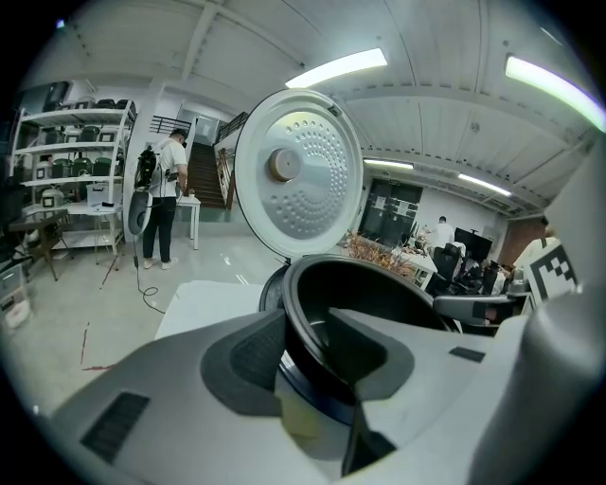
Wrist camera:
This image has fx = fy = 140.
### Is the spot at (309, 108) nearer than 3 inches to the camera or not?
no

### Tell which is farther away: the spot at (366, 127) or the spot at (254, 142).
the spot at (366, 127)

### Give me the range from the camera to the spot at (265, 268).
87.3 inches

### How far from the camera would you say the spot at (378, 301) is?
6.5 inches

